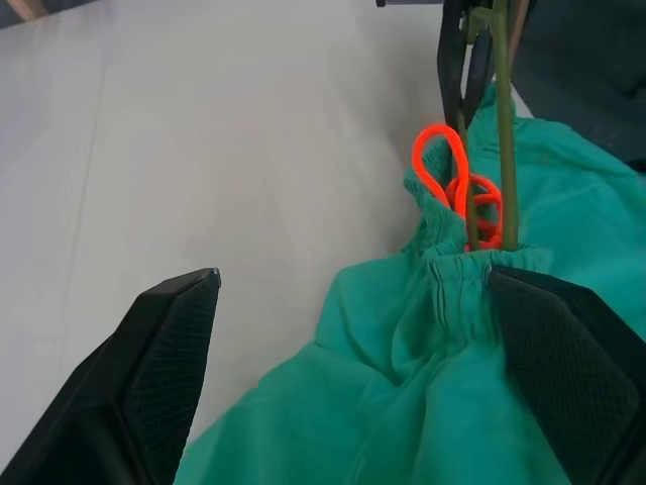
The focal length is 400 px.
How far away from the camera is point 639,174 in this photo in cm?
22.2

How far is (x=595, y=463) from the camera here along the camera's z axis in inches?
2.52

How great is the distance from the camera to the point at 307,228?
274mm

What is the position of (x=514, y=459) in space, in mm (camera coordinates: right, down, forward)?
(42, 47, 85)

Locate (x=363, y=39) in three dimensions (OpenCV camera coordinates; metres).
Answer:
(0.041, -0.198, 0.381)

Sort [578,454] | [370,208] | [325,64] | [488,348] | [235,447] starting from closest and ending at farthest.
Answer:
1. [578,454]
2. [488,348]
3. [235,447]
4. [370,208]
5. [325,64]

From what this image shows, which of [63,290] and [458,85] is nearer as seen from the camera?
[458,85]

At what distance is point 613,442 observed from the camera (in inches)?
2.38

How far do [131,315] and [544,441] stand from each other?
8.9 cm

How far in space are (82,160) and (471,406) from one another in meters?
0.415

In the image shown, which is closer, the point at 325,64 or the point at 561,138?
the point at 561,138

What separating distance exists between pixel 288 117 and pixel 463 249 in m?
0.251

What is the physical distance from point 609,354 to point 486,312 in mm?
37

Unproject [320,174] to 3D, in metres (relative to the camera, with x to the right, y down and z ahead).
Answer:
(-0.001, -0.052, 0.298)

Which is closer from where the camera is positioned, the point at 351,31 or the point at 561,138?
the point at 561,138

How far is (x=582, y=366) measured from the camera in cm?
6.6

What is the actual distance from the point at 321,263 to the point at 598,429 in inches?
7.86

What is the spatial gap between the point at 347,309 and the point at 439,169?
0.078 m

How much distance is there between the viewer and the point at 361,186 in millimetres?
283

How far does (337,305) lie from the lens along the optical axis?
20.5 centimetres

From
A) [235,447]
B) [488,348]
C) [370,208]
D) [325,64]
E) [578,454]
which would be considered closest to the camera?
[578,454]

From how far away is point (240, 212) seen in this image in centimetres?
29.7

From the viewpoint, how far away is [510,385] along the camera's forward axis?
88 mm
